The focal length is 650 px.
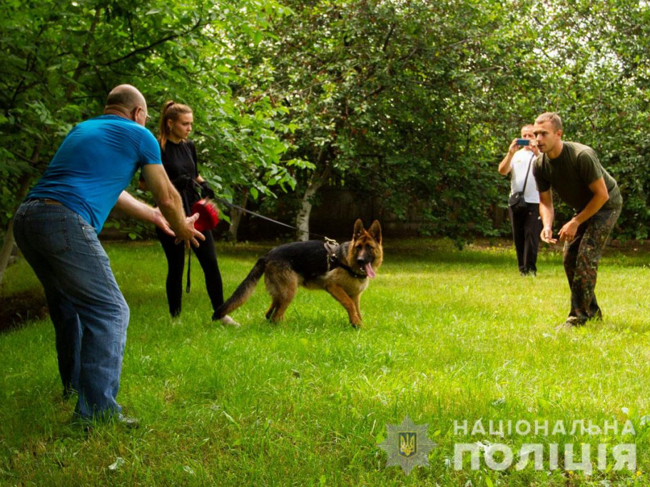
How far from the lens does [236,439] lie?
11.7 ft

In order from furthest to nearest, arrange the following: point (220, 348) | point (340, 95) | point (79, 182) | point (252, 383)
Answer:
point (340, 95) → point (220, 348) → point (252, 383) → point (79, 182)

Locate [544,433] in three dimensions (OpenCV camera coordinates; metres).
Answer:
(1.16, 1.00, 3.45)

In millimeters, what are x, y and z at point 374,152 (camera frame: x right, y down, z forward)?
(1184, -2167, 15451)

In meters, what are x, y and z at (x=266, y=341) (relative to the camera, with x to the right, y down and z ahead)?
(-0.51, 0.86, 5.64)

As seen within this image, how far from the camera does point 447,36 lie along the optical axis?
1469 centimetres

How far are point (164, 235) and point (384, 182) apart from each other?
9.55 m

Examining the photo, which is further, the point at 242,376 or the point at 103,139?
the point at 242,376

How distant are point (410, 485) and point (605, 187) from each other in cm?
406

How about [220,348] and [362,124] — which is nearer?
[220,348]

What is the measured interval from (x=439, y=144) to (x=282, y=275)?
991cm

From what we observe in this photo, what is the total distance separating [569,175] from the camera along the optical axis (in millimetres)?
6215

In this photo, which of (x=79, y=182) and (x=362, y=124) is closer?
(x=79, y=182)

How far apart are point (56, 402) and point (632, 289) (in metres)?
7.72

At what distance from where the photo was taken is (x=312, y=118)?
13.9 metres

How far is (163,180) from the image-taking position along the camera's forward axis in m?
3.88

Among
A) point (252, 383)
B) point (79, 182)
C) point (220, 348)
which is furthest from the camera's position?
point (220, 348)

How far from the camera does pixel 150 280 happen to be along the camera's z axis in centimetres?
1058

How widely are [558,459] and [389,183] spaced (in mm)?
12367

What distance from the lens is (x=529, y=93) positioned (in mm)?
14963

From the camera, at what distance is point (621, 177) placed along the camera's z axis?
13904 mm

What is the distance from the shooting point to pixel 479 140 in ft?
51.2

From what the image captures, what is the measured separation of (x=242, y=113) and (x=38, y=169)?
432cm
